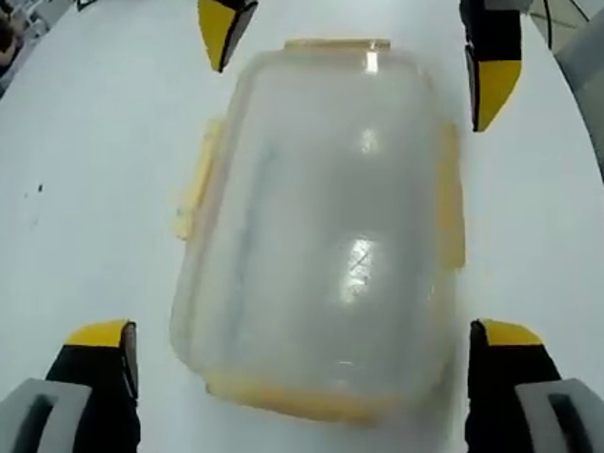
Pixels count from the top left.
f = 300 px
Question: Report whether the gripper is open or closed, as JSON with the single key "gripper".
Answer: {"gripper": "open"}

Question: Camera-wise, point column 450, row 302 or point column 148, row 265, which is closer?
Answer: Closer: point column 450, row 302

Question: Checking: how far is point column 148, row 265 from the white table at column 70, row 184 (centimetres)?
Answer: It's about 17.3 cm.

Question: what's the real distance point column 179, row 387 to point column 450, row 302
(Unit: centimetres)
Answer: Estimated: 18.9 cm.

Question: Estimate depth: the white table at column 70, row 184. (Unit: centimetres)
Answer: 26.5 cm or so.

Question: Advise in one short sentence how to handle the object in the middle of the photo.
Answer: Grip it gently by opposite sides so its smooth plastic doesn't slip or bend.

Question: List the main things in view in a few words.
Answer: Translucent plastic container, white table, black-and-yellow gripper fingers

